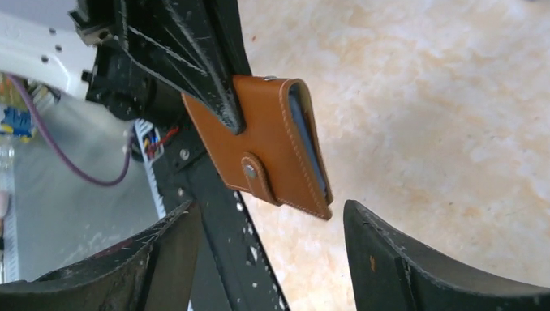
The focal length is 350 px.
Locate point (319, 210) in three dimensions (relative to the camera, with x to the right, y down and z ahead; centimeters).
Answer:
(2.3, 2.8, 17.9)

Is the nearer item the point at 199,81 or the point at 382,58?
the point at 199,81

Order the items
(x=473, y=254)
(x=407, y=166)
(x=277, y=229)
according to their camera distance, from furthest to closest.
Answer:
1. (x=277, y=229)
2. (x=407, y=166)
3. (x=473, y=254)

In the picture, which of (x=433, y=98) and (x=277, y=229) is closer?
(x=433, y=98)

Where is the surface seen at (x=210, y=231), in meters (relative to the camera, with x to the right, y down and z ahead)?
(-0.083, 0.098, 0.454)

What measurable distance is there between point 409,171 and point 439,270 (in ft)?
0.965

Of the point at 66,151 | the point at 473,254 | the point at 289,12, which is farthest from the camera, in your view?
the point at 66,151

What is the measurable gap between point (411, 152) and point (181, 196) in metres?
0.307

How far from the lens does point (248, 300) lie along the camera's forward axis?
1.319ft

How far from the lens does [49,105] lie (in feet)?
2.456

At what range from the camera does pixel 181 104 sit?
1.697ft

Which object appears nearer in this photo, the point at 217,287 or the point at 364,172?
the point at 364,172

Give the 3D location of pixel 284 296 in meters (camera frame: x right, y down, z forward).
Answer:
(0.010, 0.157, 0.386)

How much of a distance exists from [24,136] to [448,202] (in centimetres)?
79.3

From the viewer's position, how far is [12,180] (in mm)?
744

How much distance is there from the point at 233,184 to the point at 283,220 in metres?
0.186

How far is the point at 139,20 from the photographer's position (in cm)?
18.3

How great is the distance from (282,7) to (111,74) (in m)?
0.248

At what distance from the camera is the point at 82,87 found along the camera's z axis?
1.338 ft

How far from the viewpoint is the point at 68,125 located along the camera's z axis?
0.689 m

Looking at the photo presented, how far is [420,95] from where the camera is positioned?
0.368 meters

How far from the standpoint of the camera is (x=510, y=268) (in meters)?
0.290

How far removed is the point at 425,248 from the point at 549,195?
27.6cm
